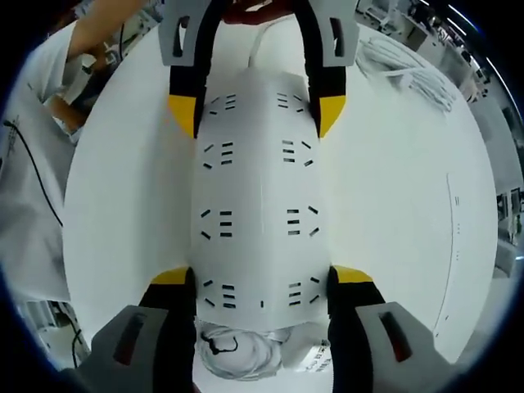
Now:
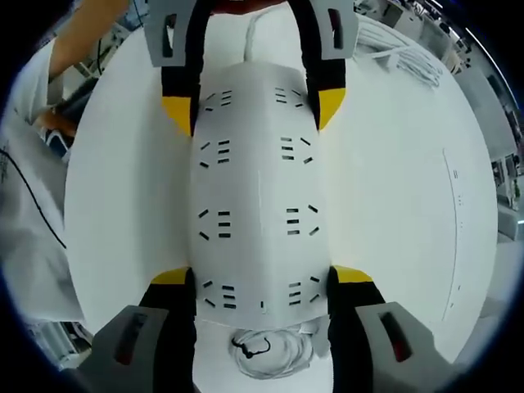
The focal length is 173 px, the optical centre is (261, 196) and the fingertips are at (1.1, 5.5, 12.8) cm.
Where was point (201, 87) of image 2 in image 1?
[207, 89]
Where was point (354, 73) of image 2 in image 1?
[363, 88]
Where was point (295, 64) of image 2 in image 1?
[299, 71]
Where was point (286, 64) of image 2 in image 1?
[290, 71]
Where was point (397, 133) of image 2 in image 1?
[401, 151]
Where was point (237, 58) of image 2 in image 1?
[243, 64]
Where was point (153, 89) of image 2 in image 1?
[163, 87]
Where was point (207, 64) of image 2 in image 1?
[214, 67]
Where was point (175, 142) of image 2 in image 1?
[179, 143]
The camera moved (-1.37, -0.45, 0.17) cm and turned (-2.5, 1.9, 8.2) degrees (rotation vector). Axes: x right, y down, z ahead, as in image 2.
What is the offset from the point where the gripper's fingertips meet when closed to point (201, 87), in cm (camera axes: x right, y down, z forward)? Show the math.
Match in image 1: (207, 89)
Lens distortion: too large to triangulate
Depth ≈ 14.7 cm
Right of the camera ≈ -6.2 cm
Down from the camera ≈ -11.4 cm
From the fingertips = (right, down, depth) − fingertips = (-6.2, -11.4, 14.7) − (1.1, 5.5, 12.8) = (-7.3, -16.9, 1.9) cm
Between the fingers? no
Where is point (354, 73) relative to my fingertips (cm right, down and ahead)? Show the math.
Match in image 1: (363, 88)
Lens distortion: too large to triangulate
Depth ≈ 15.5 cm
Right of the camera ≈ 11.8 cm
Down from the camera ≈ -15.7 cm
From the fingertips = (right, down, depth) − fingertips = (11.8, -15.7, 15.5) − (1.1, 5.5, 12.8) = (10.7, -21.2, 2.7) cm
Between the fingers? no
